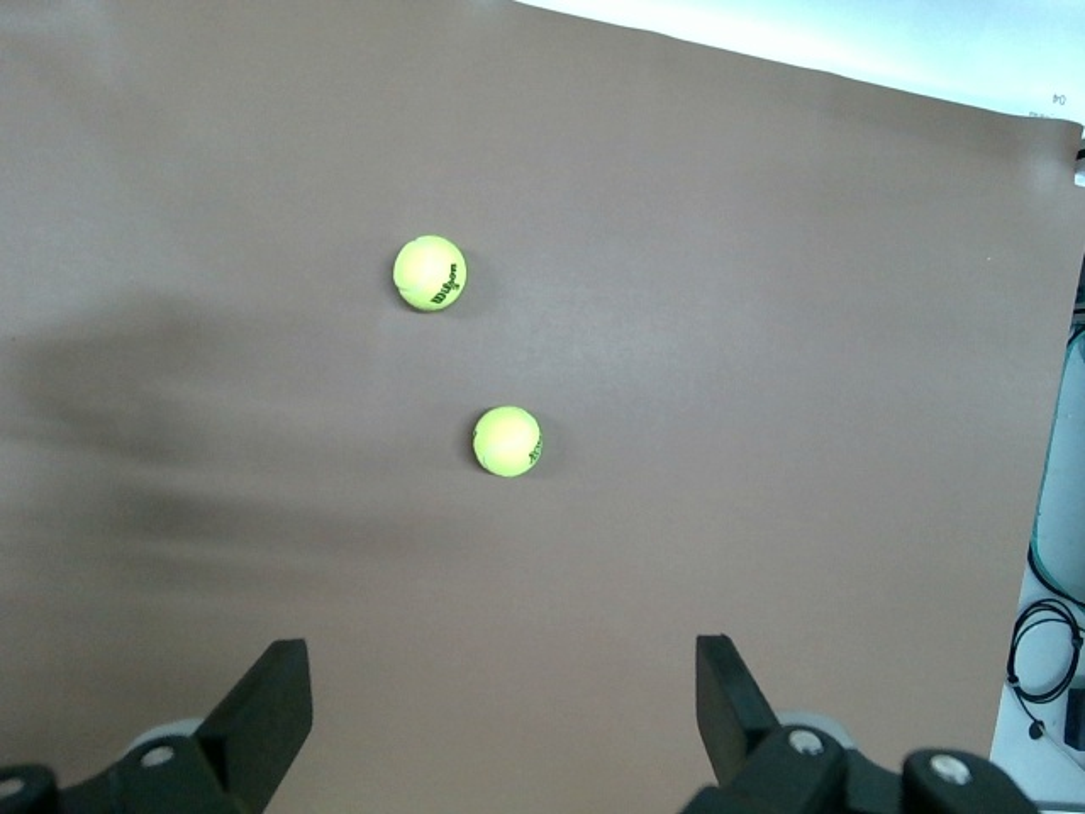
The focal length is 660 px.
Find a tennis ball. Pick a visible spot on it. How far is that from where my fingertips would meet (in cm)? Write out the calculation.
Where the fingertips would meet: at (503, 648), depth ≈ 16.4 cm
Tennis ball: at (431, 267), depth ≈ 59.5 cm
Forward = object depth - fingertip depth = 59.5 - 16.4 = 43.1 cm
Right of the fingertips ≈ -9.3 cm
Down from the fingertips ≈ -18.9 cm
Straight-line distance = sqrt(forward^2 + right^2 + down^2) = sqrt(43.1^2 + (-9.3)^2 + (-18.9)^2) = 48.0 cm
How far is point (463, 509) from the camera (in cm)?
67.5
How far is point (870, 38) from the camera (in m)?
0.690
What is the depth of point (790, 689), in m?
0.734
